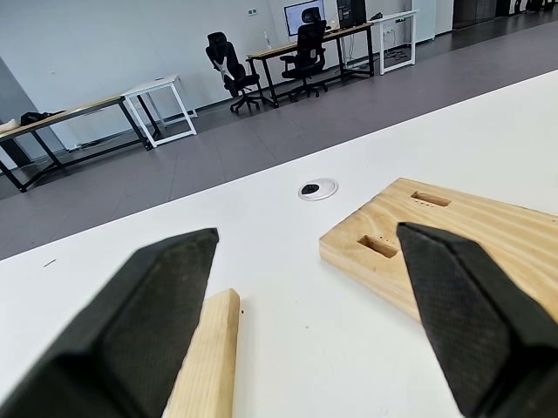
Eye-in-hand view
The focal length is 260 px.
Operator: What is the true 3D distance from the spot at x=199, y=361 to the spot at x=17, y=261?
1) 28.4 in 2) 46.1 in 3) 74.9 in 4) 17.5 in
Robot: 4)
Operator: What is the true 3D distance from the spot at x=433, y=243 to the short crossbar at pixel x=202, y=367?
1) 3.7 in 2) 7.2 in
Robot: 2)
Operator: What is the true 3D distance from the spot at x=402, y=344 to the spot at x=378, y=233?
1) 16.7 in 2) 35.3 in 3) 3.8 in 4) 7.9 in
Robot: 3)
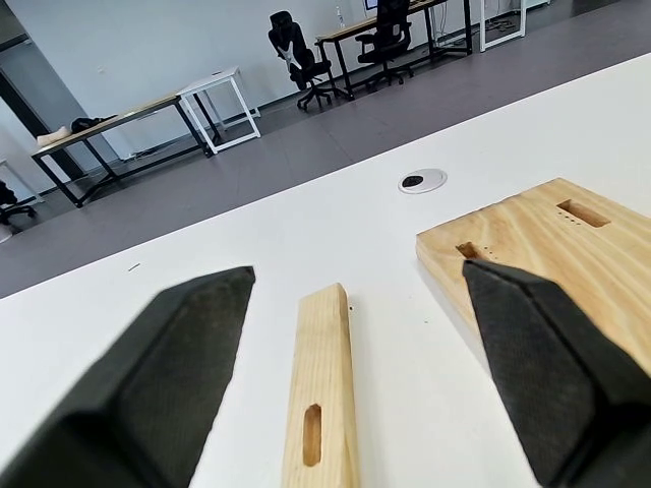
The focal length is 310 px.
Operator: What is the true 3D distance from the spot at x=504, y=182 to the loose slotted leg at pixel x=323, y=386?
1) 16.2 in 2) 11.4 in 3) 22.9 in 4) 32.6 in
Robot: 2)
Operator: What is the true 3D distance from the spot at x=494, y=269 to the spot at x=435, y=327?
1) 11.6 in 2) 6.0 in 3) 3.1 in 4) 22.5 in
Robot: 2)
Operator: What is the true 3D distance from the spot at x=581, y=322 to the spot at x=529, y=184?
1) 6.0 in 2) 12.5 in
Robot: 2)
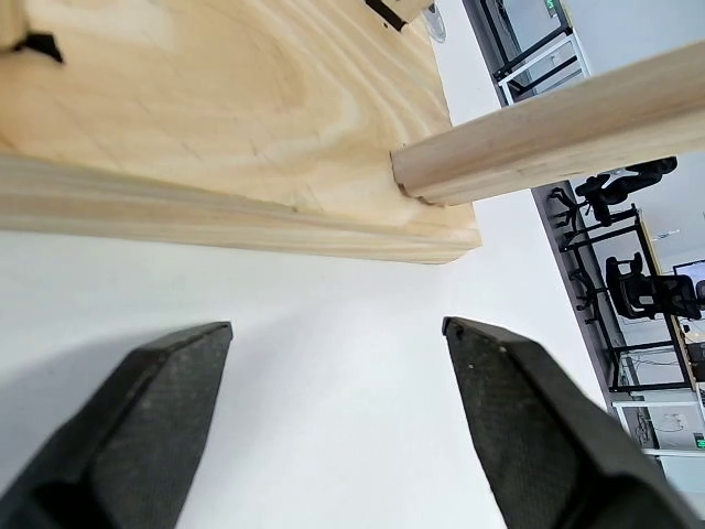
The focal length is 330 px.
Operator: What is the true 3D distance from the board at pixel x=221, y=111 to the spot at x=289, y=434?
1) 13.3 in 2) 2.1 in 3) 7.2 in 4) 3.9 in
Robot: 4)
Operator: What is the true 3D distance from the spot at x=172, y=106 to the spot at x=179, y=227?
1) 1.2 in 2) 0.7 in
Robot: 1)
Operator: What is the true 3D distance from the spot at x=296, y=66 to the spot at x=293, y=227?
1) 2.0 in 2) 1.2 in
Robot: 1)
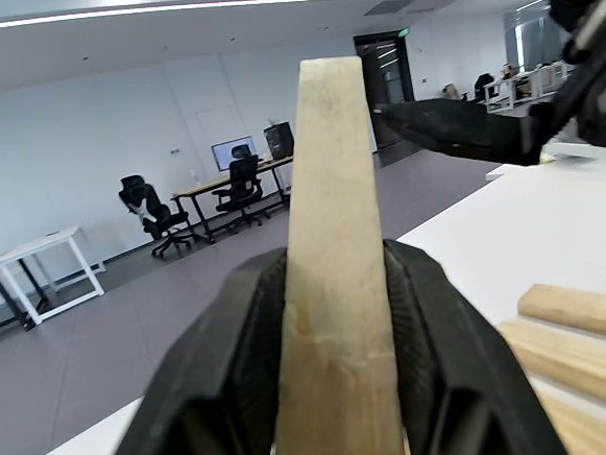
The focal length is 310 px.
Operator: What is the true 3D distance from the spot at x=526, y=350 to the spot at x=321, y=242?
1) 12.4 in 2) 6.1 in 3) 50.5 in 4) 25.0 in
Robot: 1)
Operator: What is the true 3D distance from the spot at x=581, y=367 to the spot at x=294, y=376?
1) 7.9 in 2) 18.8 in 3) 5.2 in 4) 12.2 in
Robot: 4)
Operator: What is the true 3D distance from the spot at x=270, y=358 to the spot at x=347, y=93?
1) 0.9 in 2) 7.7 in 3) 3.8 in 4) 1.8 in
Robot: 3)
